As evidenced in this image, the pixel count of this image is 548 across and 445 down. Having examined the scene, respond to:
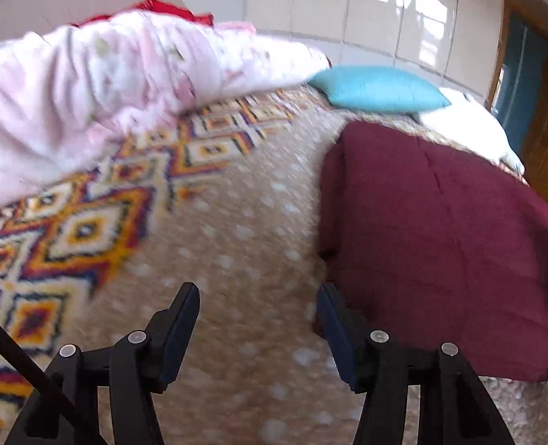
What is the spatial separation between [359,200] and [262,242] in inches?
3.72

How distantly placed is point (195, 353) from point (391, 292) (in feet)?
0.438

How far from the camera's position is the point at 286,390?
0.136 m

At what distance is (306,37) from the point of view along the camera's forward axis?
63.16 inches

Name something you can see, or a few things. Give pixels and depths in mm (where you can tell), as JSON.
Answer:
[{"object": "maroon quilted garment", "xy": [437, 244], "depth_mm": 167}, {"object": "white pillow", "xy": [465, 121]}, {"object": "diamond-patterned bedspread", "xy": [98, 215], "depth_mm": 236}, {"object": "spotted beige blanket", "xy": [228, 236], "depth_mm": 231}, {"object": "turquoise pillow", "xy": [379, 89], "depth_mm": 628}, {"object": "pink bundled duvet", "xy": [69, 97], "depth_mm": 258}]

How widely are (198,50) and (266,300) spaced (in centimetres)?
49.6

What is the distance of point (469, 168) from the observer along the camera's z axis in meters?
0.250

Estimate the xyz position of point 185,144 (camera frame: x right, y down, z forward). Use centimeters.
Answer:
(-14.6, -13.0, 38.7)

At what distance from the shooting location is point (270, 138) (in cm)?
42.1

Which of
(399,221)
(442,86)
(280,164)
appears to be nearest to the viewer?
(399,221)

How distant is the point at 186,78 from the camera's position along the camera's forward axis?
42.7 centimetres

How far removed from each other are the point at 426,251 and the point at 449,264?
0.023 meters

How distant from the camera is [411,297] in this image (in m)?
0.139

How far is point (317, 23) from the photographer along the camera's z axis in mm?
1500

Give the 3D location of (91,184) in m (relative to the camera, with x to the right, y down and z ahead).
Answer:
(-0.251, -0.053, 0.278)

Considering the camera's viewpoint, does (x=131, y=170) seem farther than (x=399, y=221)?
Yes

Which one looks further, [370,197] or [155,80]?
[155,80]

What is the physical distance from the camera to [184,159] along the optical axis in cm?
34.7
